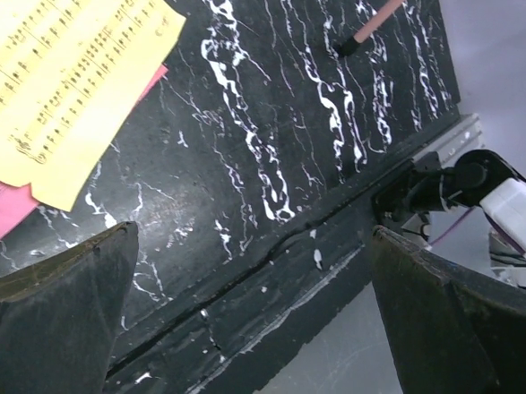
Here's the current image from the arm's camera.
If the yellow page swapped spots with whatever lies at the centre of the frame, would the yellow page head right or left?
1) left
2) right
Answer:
2
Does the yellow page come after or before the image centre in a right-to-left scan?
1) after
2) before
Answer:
1
